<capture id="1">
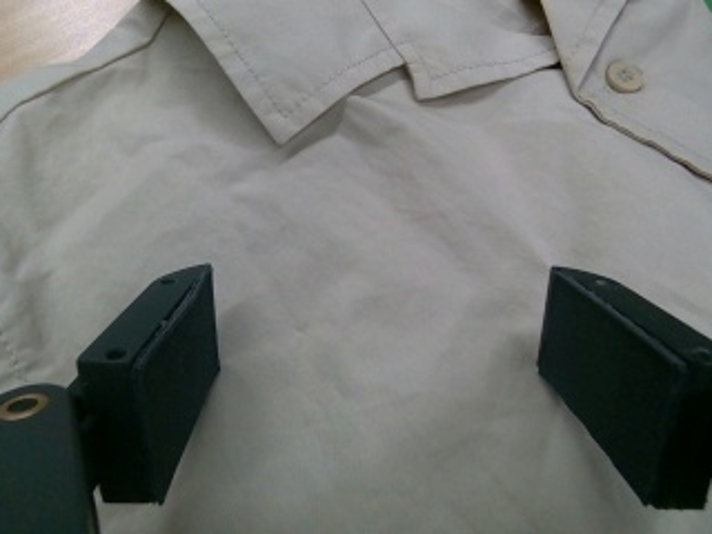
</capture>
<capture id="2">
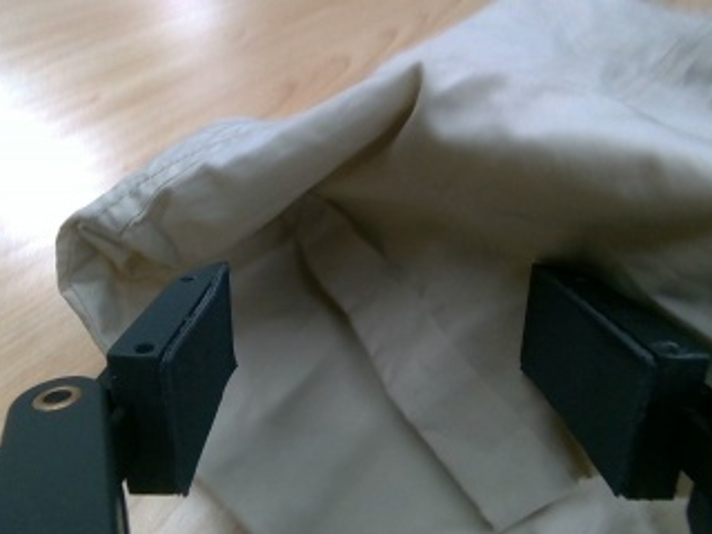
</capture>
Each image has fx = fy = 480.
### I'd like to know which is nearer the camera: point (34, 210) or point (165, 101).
Point (34, 210).

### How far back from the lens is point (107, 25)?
Approx. 0.278 m.

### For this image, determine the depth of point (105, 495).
Approx. 0.048 m.

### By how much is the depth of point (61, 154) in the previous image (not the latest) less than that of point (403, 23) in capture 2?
0.181 m.

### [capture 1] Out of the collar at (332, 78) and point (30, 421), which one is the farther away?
The collar at (332, 78).

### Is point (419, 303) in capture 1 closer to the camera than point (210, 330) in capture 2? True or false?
False.

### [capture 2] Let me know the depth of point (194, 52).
Approx. 0.262 m.

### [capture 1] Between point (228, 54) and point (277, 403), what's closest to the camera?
Point (277, 403).

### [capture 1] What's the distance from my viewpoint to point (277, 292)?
Approx. 0.107 m.

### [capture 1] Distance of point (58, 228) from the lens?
Approx. 0.113 m.

